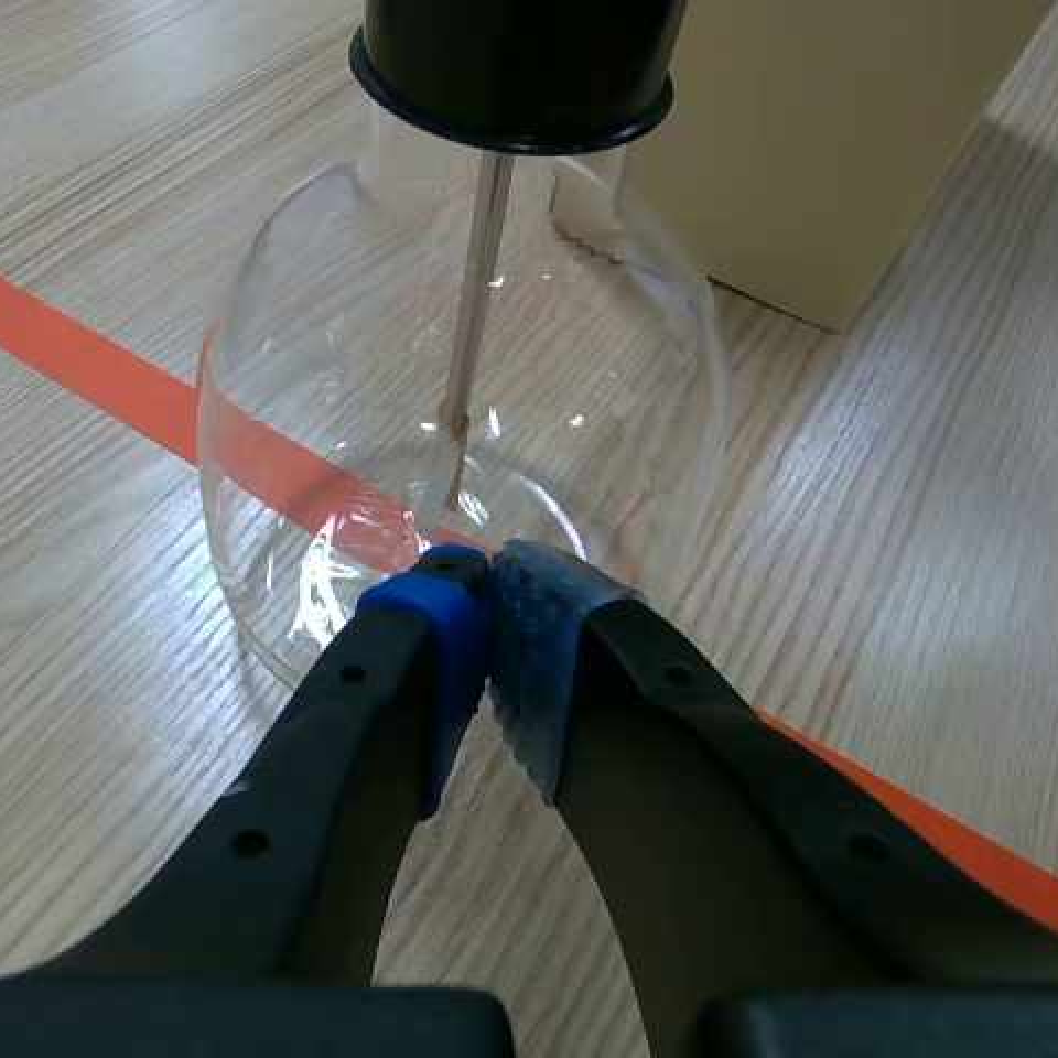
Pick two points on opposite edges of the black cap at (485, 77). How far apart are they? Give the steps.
True size ~ 3.6 cm
Opposite edges: (355, 77), (666, 77)
Apparent size = 666 - 355 = 311 px
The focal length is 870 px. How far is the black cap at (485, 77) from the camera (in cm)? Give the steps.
Distance from the camera = focal length * true size / apparent size = 870 * 3.6 / 311 = 10.1 cm
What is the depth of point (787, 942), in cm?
6.7
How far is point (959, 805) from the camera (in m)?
0.18
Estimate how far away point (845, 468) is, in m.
0.23
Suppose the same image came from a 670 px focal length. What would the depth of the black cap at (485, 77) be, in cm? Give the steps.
Distance from the camera = focal length * true size / apparent size = 670 * 3.6 / 311 = 7.8 cm
